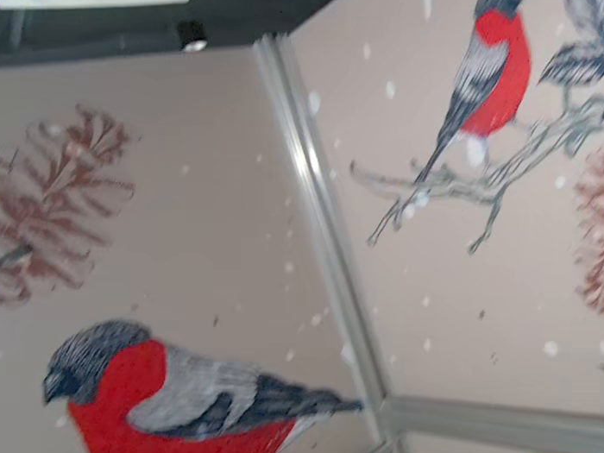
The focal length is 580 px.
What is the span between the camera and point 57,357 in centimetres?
72.0

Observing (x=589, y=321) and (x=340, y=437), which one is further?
(x=340, y=437)

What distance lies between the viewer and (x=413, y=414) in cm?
81.2

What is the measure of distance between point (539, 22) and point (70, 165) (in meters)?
0.538

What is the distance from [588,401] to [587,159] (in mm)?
252

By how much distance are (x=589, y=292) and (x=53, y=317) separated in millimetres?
578

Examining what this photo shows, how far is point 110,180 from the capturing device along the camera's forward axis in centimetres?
76.9

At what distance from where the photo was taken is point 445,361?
75.2 centimetres

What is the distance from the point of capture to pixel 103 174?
30.17 inches

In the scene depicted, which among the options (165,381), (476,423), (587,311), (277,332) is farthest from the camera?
(277,332)

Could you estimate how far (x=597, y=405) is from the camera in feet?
1.858

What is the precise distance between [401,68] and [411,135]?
74 mm

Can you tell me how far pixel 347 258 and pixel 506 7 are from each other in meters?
0.422

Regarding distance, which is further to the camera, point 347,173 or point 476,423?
point 347,173

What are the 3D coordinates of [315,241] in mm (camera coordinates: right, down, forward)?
(29, 21, 872)

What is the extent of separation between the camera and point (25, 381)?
0.705 metres

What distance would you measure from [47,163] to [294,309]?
1.085ft

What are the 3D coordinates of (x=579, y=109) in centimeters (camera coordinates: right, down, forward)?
(26.3, -10.6, 51.1)

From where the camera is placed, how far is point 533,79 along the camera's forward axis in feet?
1.788

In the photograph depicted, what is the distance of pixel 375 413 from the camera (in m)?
0.870

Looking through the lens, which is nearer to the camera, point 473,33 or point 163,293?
point 473,33

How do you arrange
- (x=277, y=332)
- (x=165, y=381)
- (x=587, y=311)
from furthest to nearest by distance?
(x=277, y=332) > (x=165, y=381) > (x=587, y=311)

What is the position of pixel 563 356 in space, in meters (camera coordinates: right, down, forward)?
(0.288, 0.135, 0.589)
